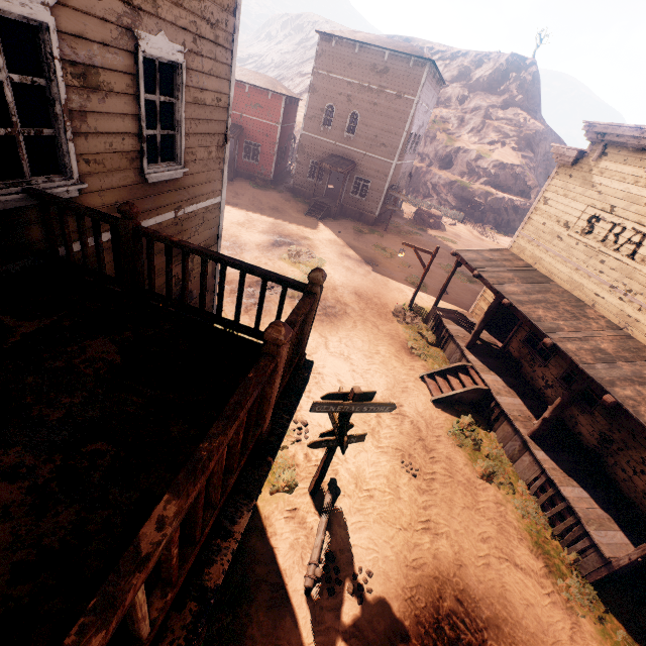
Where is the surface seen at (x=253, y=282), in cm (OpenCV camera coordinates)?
(-312, -184, 1456)

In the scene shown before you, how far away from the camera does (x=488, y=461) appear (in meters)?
8.88

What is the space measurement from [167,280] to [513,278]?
38.1 feet

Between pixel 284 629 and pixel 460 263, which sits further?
pixel 460 263

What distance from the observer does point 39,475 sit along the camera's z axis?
2.02 metres

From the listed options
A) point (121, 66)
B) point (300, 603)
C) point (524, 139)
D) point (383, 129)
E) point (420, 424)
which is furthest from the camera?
point (524, 139)

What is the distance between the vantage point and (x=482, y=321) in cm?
1179

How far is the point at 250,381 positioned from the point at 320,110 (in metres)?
27.9

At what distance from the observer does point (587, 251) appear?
10.3 meters

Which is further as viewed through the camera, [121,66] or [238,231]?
[238,231]

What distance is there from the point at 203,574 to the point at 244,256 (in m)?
15.7

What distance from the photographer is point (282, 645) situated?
5.24 m

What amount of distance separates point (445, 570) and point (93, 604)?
26.1 feet

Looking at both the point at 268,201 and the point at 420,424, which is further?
the point at 268,201

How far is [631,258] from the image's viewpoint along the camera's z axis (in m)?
9.03

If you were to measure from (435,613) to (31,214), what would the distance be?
886 cm

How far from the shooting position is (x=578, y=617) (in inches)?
263

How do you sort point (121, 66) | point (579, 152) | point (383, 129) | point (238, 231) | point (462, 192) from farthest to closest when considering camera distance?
point (462, 192) → point (383, 129) → point (238, 231) → point (579, 152) → point (121, 66)

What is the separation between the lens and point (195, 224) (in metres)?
6.38

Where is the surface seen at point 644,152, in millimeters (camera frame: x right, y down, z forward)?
(9082, -4805, 9125)

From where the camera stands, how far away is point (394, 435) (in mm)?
9383

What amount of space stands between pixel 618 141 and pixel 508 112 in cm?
5202

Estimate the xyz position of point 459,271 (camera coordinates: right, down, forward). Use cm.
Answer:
(990, -376, 2339)
